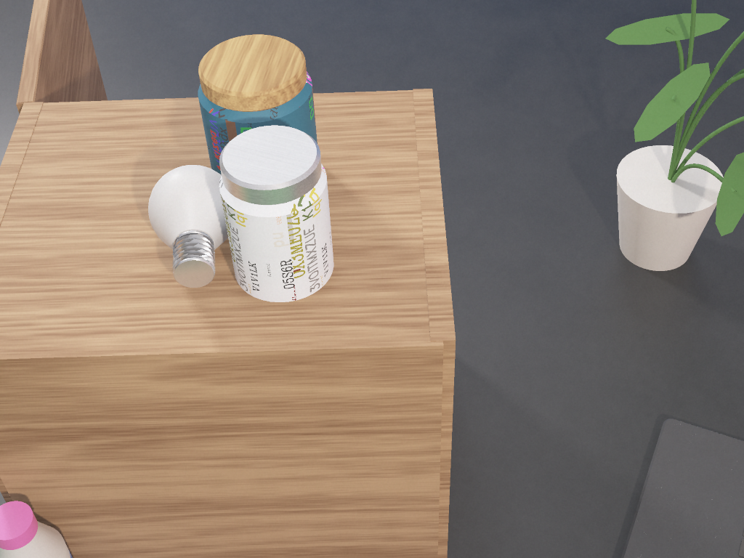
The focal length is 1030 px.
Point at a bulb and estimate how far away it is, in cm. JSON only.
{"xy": [189, 221], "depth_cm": 63.5}
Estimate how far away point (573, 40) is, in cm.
135.3
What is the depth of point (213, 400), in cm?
65.2
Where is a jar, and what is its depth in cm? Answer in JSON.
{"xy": [277, 213], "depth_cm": 58.7}
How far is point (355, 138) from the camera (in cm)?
75.8
